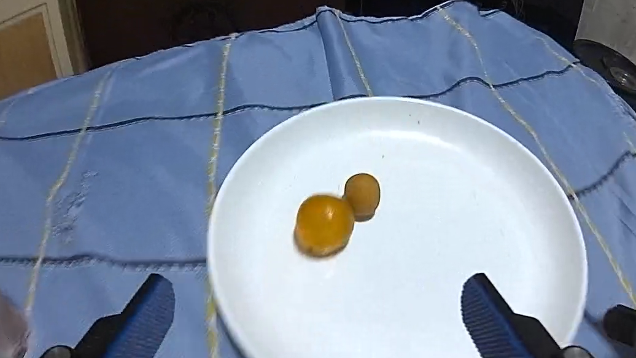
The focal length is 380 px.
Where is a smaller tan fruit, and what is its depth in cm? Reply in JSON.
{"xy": [363, 194], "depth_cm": 25.3}
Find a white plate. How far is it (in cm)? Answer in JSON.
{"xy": [445, 356], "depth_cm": 20.0}
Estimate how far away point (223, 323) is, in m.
0.221
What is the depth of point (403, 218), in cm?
27.0
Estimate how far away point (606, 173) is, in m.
0.294
